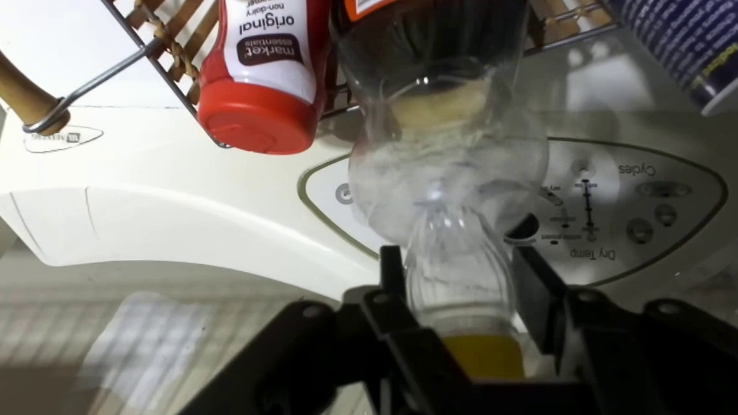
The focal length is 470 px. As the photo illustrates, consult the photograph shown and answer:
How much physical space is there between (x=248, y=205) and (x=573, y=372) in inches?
12.53

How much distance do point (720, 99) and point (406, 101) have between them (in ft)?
0.42

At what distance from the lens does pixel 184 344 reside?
64.8 cm

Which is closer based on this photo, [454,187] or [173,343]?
[454,187]

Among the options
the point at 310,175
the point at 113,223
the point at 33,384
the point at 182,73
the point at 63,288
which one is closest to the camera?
the point at 182,73

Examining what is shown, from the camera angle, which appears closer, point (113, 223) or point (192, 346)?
point (113, 223)

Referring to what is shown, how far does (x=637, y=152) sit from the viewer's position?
0.40m

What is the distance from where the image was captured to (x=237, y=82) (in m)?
0.24

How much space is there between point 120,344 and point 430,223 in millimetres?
633

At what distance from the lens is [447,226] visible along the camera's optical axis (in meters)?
0.17

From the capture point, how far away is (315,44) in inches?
10.14

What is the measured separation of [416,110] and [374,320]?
9.9 cm

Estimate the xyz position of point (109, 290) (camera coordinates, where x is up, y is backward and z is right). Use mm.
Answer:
(-125, -702, -390)

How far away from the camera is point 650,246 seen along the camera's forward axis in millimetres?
374

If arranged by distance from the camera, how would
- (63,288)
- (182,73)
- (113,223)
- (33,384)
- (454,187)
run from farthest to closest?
(63,288) > (33,384) > (113,223) > (182,73) > (454,187)

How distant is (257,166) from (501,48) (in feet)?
0.84

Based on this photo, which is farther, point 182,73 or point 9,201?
point 9,201

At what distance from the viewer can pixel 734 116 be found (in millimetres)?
409

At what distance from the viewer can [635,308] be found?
402mm

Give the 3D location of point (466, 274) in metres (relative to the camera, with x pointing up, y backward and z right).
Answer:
(-0.023, -0.161, 0.034)

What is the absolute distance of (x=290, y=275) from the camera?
414 millimetres

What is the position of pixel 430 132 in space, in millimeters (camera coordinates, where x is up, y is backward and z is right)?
(29, -182, 24)
